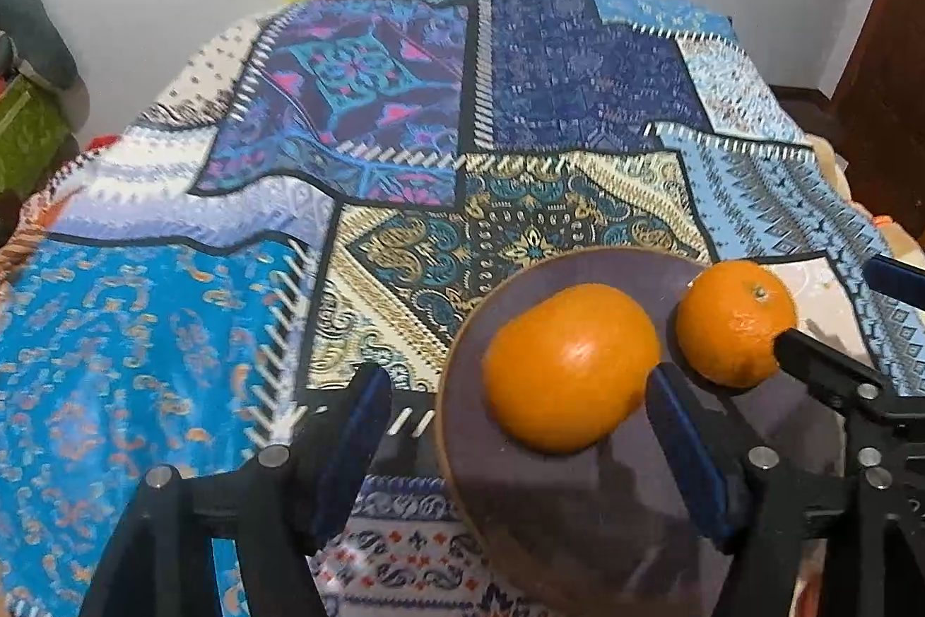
How wide does the larger orange seen at (564, 373) measure? Report lengths in centimeters. Leave out the unit.
Answer: 6.4
Of the two, the patterned cloth seen at (348, 165) and the larger orange seen at (564, 373), which one is farther back?
Answer: patterned cloth
Let me know the depth of the dark brown plate. Report lengths in centimeters. Leave out the unit.
Answer: 13.9
